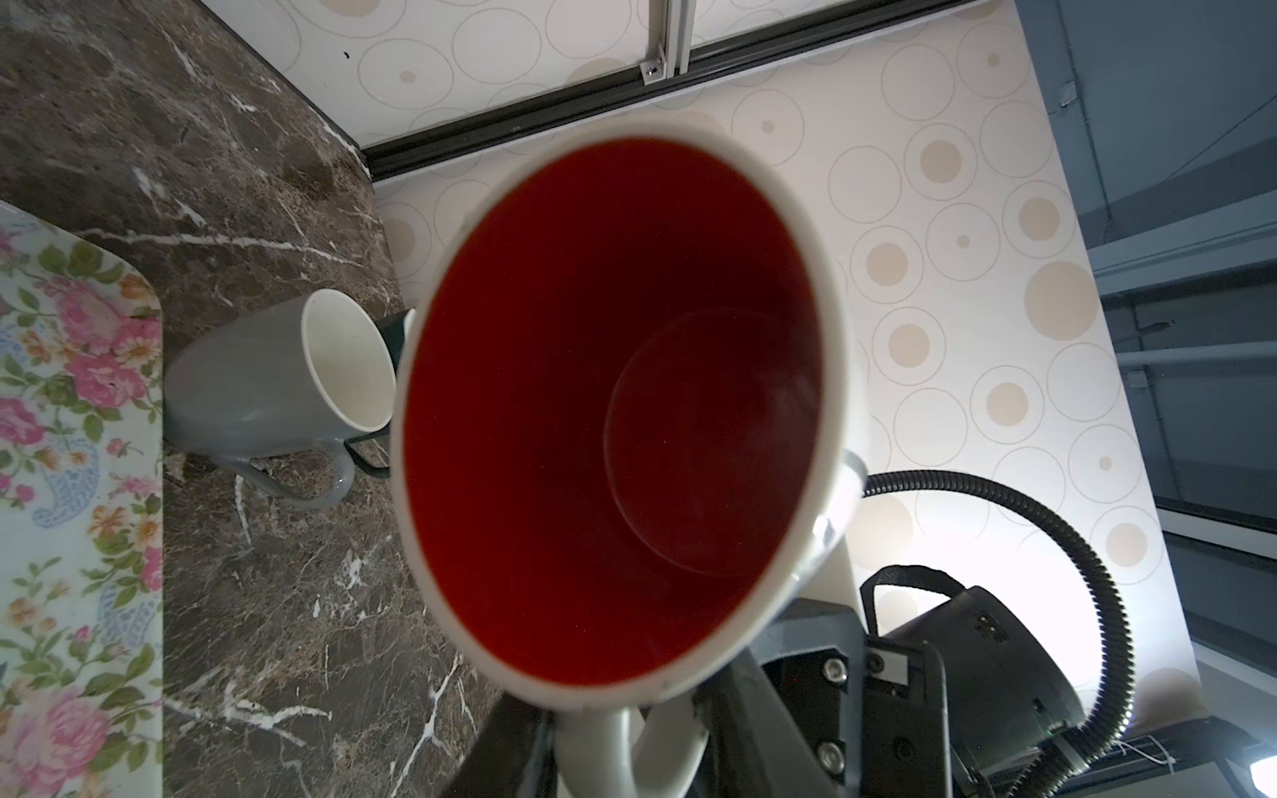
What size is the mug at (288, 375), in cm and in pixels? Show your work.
Physical size ≈ 13.0 cm
Opposite edges: (238, 474), (332, 289)
Size in the image = sqrt((332 - 238)^2 + (474 - 289)^2) = 208 px
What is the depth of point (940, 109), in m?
0.636
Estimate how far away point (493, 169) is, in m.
0.644
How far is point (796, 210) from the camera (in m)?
0.057
